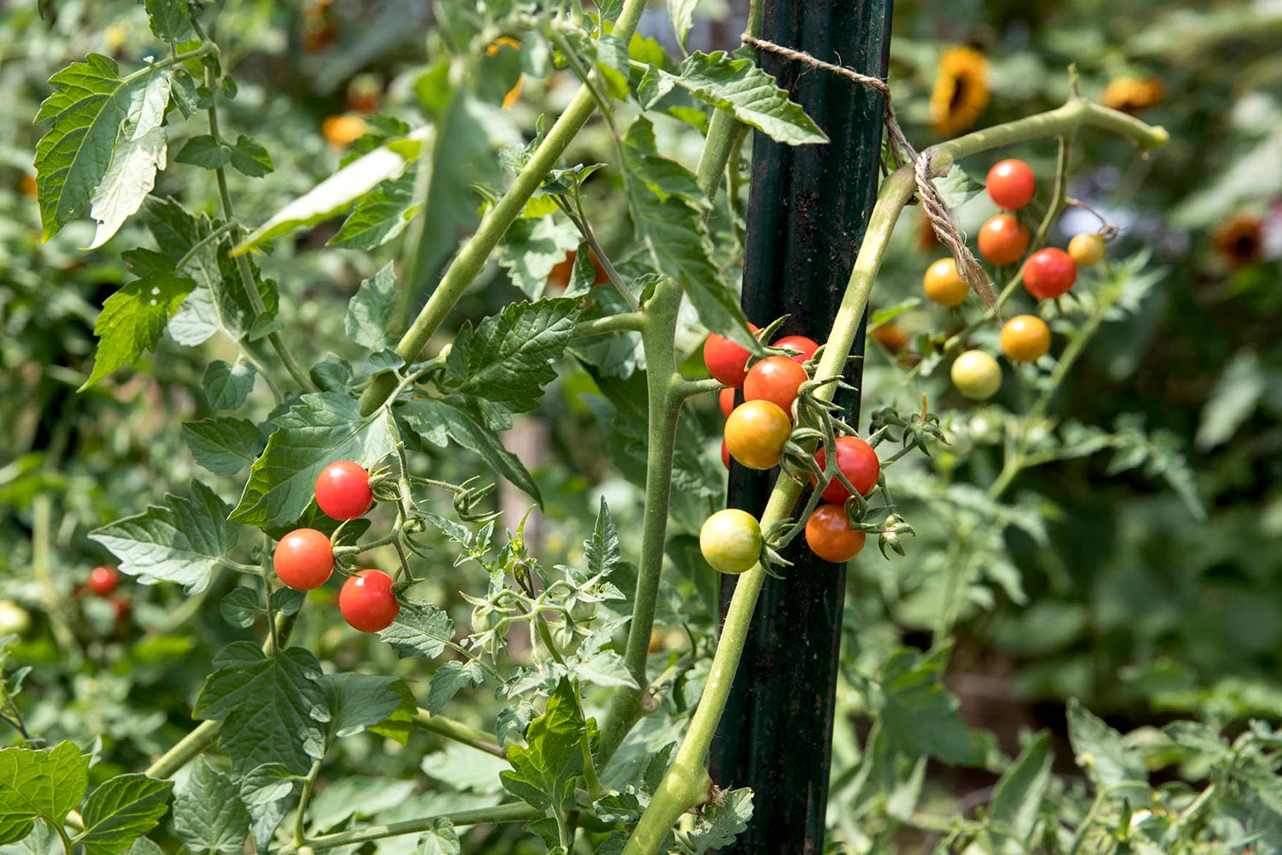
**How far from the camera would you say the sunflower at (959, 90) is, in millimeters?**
Approximately 1776 mm.

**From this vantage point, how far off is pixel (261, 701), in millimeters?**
Approximately 637 mm.

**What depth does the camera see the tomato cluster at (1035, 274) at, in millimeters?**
Approximately 717 mm.

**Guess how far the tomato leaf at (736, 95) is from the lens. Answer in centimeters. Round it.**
Approximately 57 cm.

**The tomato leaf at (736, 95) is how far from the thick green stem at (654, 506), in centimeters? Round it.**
Approximately 15 cm.

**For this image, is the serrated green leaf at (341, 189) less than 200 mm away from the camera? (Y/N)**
N.

